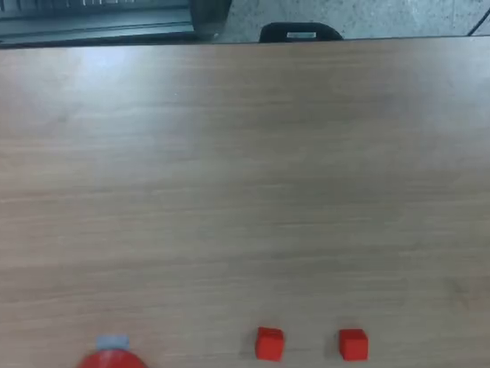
Q: What's the grasp width for the tiny red cube at x=269, y=343? (Unit: millimeters) Number only.
A: 30
Q: What's the range from the camera to the tiny red cube at x=269, y=343? (Unit: millimeters) Number only.
A: 569
